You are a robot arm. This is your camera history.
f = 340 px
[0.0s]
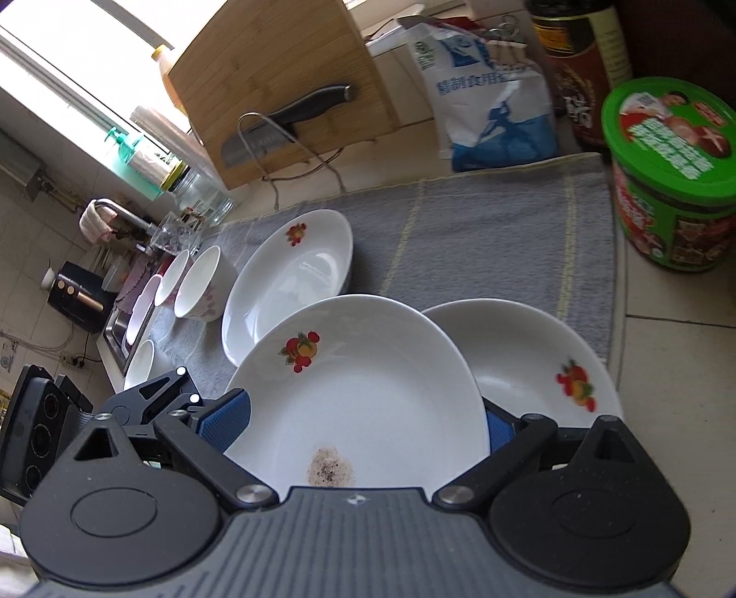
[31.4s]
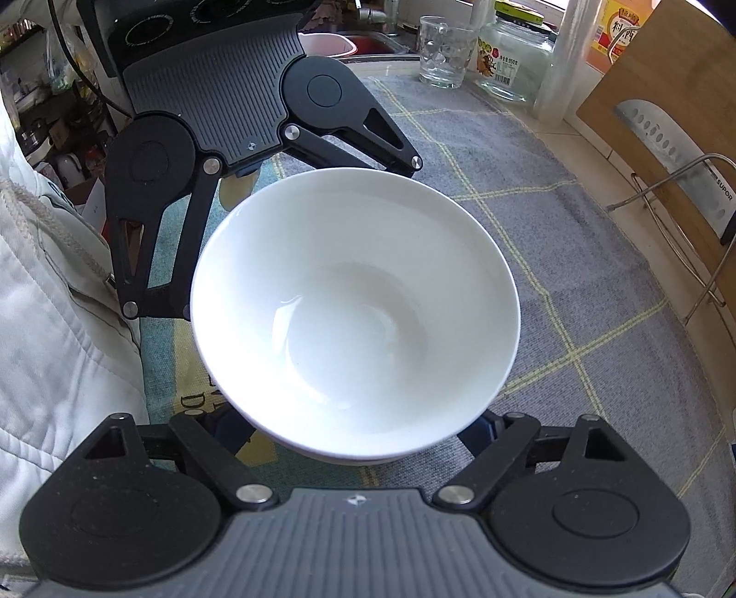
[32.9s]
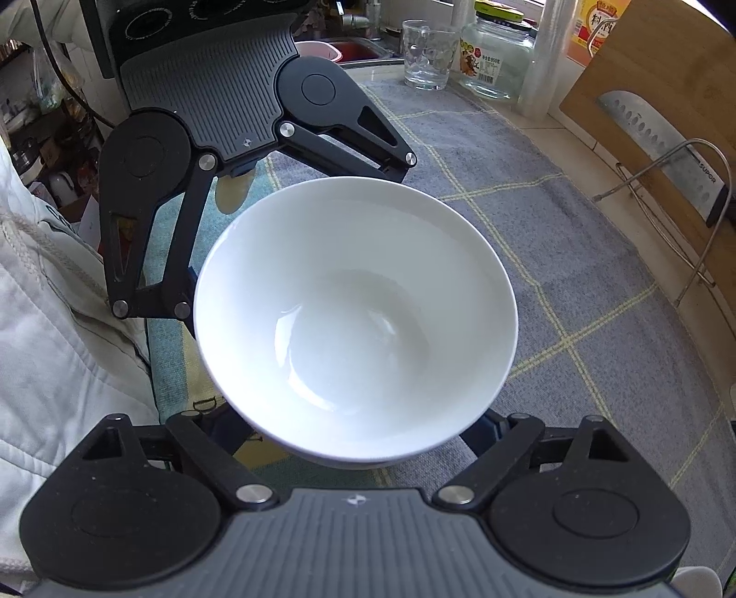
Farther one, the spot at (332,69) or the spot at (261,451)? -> The spot at (261,451).
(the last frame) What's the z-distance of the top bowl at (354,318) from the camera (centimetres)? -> 14.2 centimetres.
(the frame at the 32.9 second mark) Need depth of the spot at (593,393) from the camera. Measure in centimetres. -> 18.4 centimetres.
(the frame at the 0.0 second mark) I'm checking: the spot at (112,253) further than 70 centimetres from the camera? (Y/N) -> Y.
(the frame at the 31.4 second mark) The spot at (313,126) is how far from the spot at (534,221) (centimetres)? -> 20.2 centimetres.
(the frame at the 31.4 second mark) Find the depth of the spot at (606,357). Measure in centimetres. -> 19.2 centimetres.
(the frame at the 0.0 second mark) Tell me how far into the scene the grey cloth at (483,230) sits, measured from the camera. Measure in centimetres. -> 24.2 centimetres.
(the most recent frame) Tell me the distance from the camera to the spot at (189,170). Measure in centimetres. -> 12.7 centimetres.
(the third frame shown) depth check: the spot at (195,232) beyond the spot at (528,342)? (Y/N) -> N.
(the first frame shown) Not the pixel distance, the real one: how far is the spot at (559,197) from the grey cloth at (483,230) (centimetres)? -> 6.7 centimetres.
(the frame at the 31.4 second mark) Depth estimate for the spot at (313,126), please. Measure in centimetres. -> 14.2 centimetres.
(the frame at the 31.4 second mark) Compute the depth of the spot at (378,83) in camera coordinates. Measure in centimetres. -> 36.6 centimetres.
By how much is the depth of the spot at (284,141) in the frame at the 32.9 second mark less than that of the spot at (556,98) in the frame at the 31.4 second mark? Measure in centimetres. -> 18.6 centimetres.
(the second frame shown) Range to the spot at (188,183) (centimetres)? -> 12.6 centimetres.
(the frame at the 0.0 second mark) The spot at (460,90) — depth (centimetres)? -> 23.2 centimetres.
